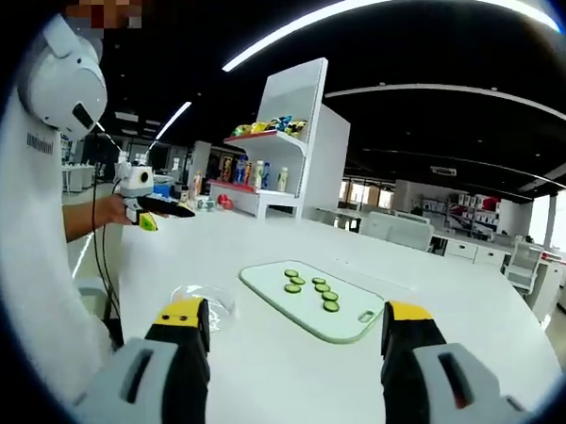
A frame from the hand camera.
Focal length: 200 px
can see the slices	yes
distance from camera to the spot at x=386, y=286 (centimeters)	43.1
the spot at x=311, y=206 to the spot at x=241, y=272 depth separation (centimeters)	275.2
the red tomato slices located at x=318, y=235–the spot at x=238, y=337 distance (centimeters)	no red tomato slices in view
